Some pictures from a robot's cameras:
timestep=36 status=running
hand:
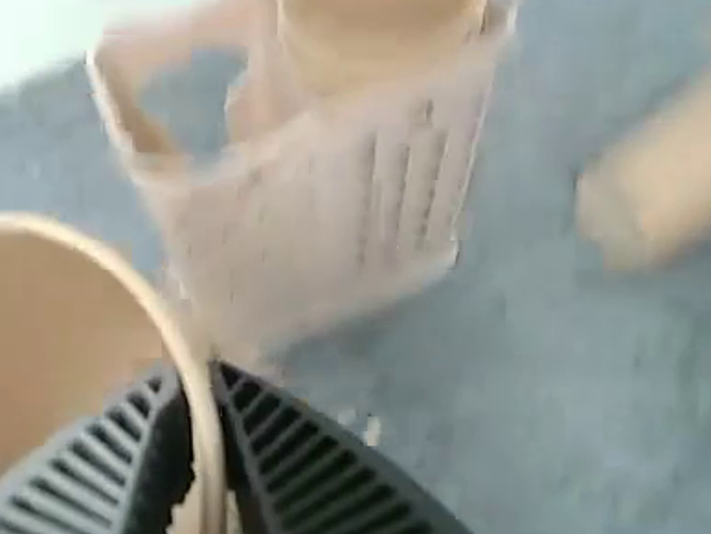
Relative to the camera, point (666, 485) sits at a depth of 37.0 centimeters.
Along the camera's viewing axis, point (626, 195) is 41.9 centimeters out.
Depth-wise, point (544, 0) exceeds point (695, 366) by 8.3 centimeters.
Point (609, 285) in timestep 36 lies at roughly 40.8 centimeters from the camera.
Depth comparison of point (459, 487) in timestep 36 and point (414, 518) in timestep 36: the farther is point (459, 487) in timestep 36.
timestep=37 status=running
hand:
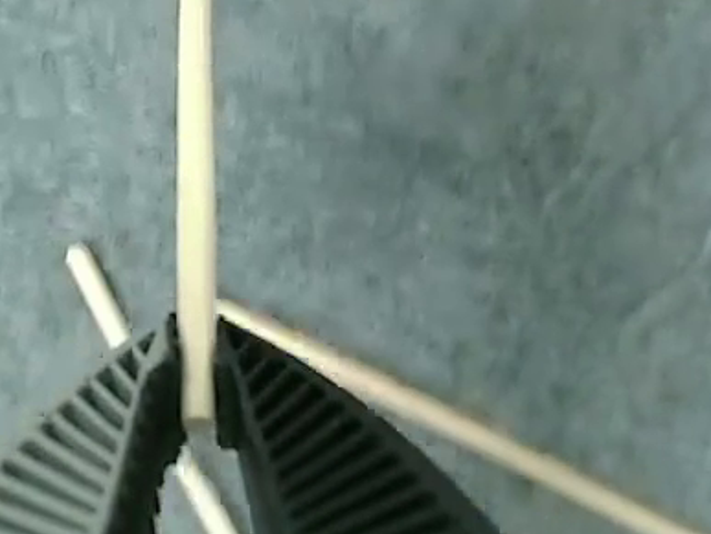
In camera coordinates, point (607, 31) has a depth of 23.1 centimeters.
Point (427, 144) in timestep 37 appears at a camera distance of 22.4 centimeters.
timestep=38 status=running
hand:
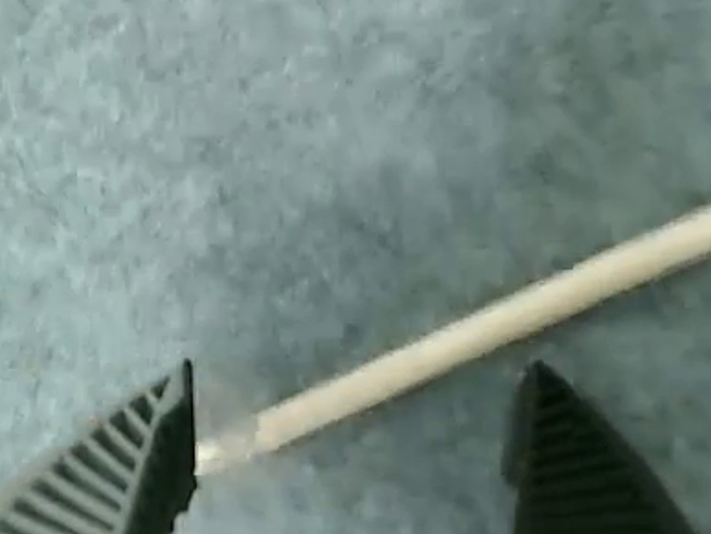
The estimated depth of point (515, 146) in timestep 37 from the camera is 22.8 centimeters.
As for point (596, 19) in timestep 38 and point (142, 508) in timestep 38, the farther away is point (596, 19) in timestep 38.
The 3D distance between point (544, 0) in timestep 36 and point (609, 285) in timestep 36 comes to 17.3 centimeters.
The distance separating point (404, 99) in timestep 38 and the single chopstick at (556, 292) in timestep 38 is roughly 4.1 centimeters.
